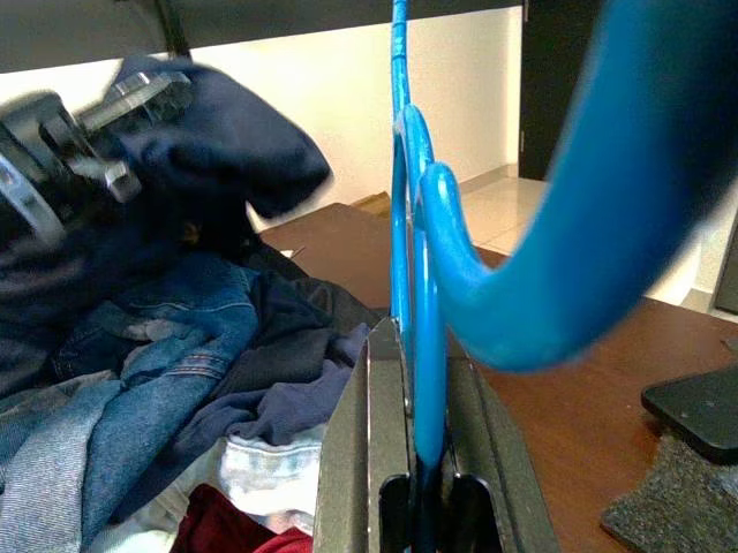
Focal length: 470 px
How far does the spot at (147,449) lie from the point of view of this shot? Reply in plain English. The spot at (147,449) appears at a camera distance of 226 mm.
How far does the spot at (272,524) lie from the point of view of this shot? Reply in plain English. The spot at (272,524) appears at a camera distance of 233 mm.
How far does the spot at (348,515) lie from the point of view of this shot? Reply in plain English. The spot at (348,515) appears at a camera distance of 61 mm.
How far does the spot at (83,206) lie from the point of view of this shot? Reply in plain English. The spot at (83,206) appears at a camera distance of 273 mm.
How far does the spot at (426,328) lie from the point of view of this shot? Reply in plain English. The spot at (426,328) appears at a camera distance of 66 mm.
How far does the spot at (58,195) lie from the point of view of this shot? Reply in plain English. The spot at (58,195) appears at a camera distance of 259 mm.
